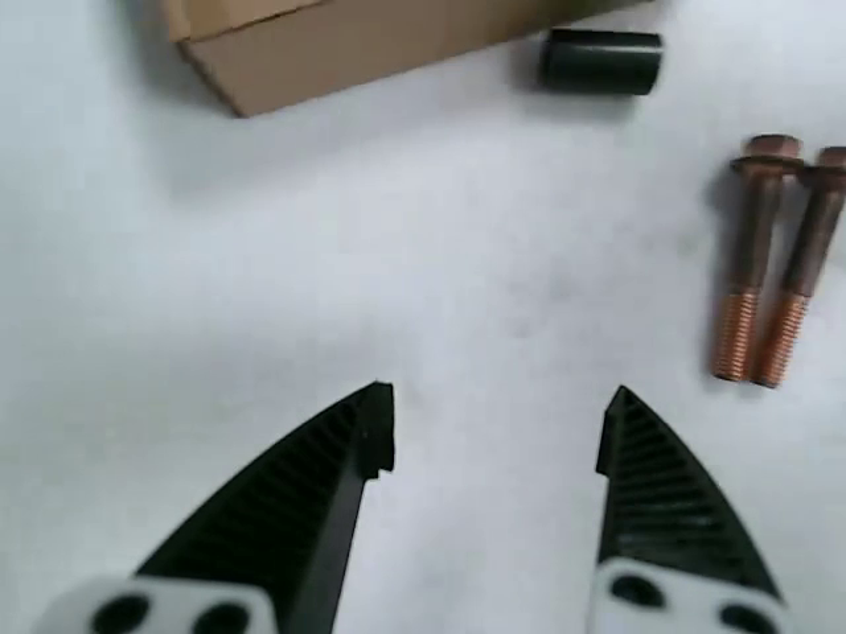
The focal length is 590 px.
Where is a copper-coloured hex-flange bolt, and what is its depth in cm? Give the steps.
Pixel: (771, 159)
Opposite edges: (714, 373), (775, 135)
Size in pixels = √((775 − 714)² + (373 − 135)²) = 246 px
Physical size ≈ 7.3 cm
Distance = focal length × physical size / size in pixels = 590 × 7.3 / 246 = 17.5 cm
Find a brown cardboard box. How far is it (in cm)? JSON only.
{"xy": [271, 53], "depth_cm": 16.8}
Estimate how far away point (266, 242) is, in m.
0.201
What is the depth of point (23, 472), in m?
0.201
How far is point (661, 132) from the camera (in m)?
0.198
